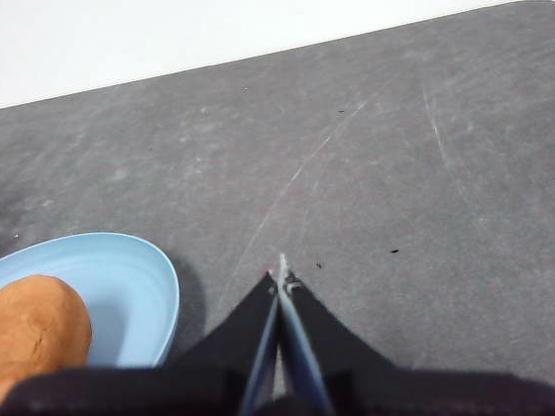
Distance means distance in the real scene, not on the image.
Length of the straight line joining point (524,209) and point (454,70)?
Around 27.9 centimetres
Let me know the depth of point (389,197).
Around 35.5 centimetres
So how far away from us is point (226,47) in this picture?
Around 74.1 centimetres
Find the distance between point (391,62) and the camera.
Around 59.7 centimetres
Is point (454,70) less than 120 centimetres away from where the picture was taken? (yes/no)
Yes
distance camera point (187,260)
Around 34.1 centimetres
